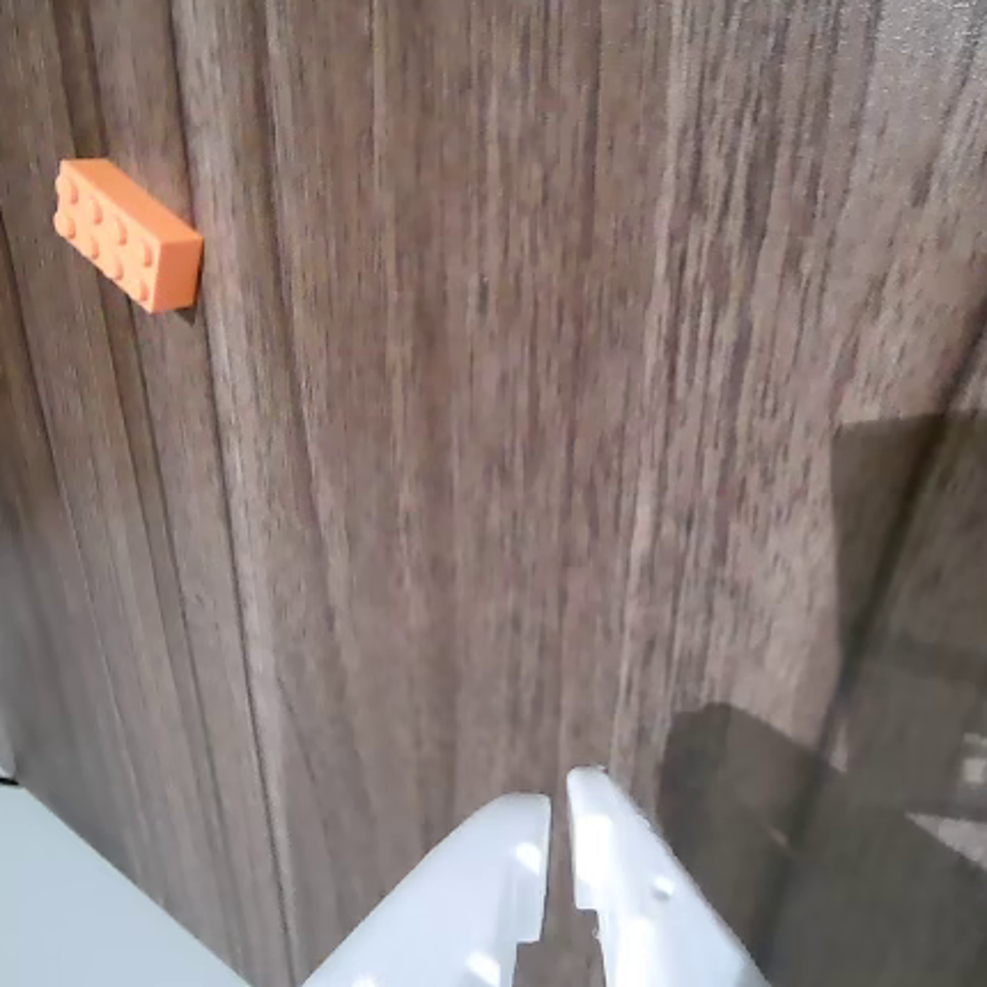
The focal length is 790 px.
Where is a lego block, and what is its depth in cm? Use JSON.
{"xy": [134, 239], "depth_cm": 16.0}
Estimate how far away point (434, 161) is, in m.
0.125
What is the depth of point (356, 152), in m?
0.133
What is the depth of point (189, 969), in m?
0.302
